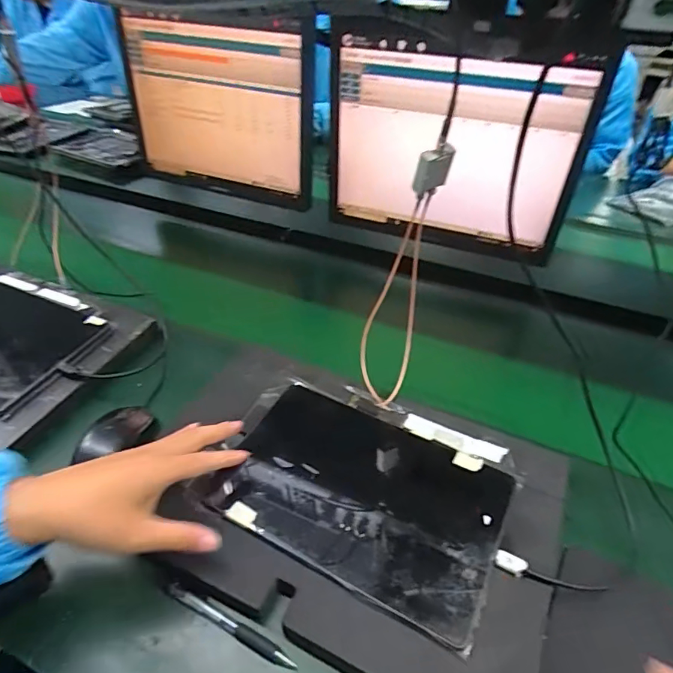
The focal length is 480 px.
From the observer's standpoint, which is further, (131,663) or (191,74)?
(191,74)

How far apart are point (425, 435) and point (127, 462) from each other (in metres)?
0.286

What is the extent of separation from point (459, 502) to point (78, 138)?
127.2 centimetres

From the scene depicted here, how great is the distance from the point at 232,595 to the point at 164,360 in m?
0.305

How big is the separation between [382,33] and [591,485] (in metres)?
0.562

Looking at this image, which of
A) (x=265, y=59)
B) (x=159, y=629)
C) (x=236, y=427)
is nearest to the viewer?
(x=159, y=629)

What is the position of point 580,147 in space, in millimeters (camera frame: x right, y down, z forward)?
(308, -239, 620)

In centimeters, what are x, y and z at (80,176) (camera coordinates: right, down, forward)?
(-56.5, -35.3, 105.7)

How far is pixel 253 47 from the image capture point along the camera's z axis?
696 mm

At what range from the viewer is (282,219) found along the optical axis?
34.43 inches

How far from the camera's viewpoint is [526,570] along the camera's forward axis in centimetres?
39.5

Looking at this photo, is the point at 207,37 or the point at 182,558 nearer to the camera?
the point at 182,558

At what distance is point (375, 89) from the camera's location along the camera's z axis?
2.160ft

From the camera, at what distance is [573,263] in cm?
94.0

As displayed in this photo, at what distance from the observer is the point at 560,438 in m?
0.584

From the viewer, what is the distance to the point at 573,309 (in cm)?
77.9

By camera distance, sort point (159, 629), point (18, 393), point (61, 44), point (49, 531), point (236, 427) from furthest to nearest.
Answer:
point (61, 44)
point (18, 393)
point (236, 427)
point (159, 629)
point (49, 531)

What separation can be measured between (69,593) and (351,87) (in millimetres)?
669

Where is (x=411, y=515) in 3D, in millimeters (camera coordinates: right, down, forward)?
(125, 301, 806)

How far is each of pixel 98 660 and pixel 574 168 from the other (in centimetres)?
74.3

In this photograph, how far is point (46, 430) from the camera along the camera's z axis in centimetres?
51.1

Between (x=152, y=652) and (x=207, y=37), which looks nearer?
(x=152, y=652)

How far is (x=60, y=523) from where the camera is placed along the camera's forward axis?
0.337 meters
